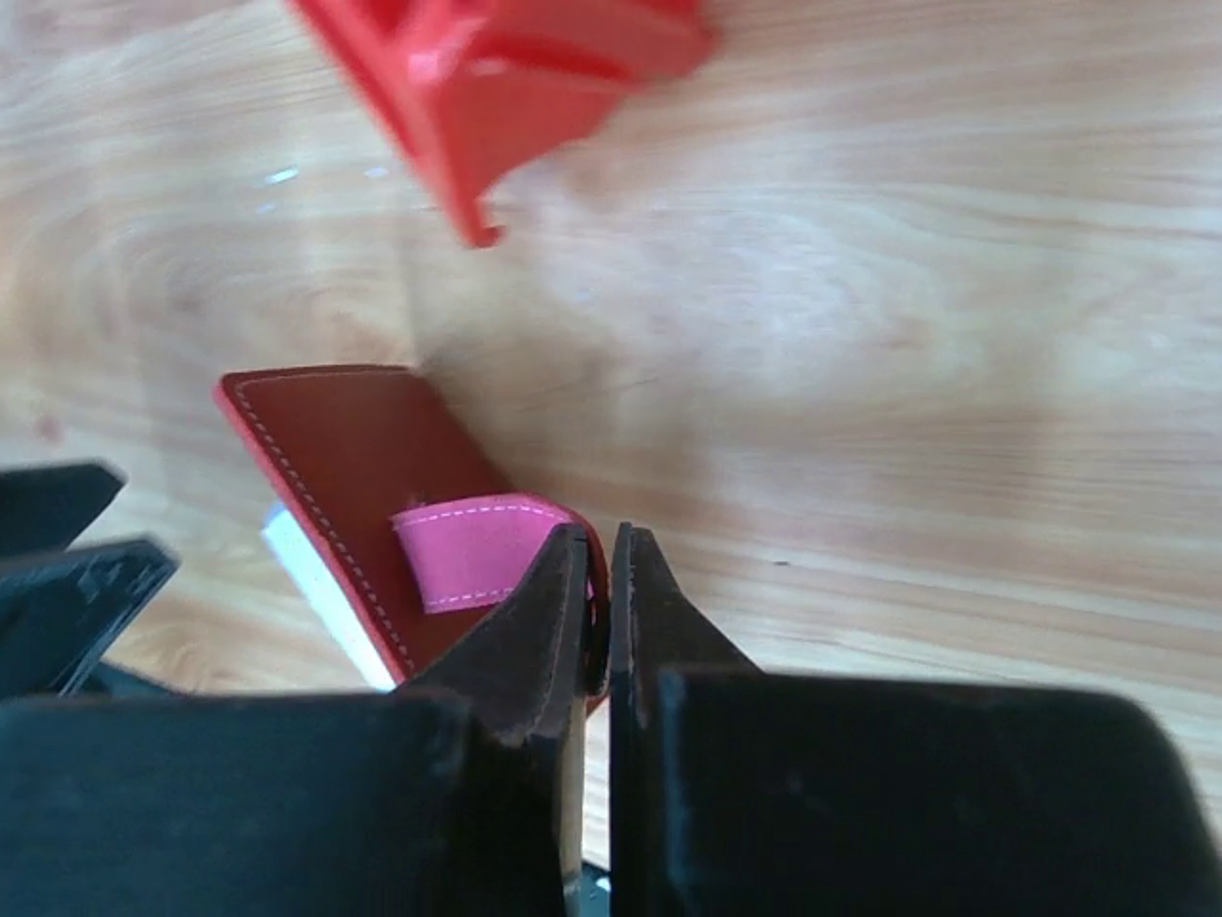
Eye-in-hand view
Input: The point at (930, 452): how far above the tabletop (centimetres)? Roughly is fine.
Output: Its height is 0 cm.
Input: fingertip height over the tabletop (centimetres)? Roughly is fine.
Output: The drop is 6 cm.
